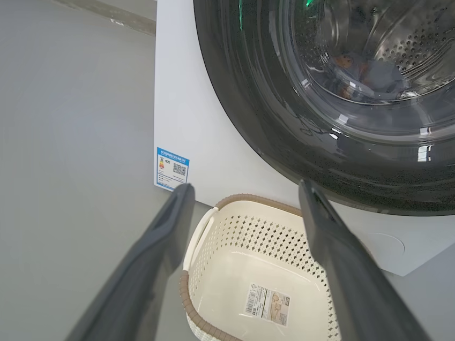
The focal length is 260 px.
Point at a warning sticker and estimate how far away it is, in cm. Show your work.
Pixel: (267, 304)
Edge pixels: (247, 297), (288, 311)
Span in the image = √((288 - 247)² + (311 - 297)²) = 43 px
Physical span ≈ 7.5 cm
Depth = focal length × physical span / span in the image = 260 × 7.5 / 43 = 45.3 cm
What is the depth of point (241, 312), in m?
0.43
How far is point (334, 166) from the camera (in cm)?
37.0
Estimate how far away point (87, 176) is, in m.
0.55
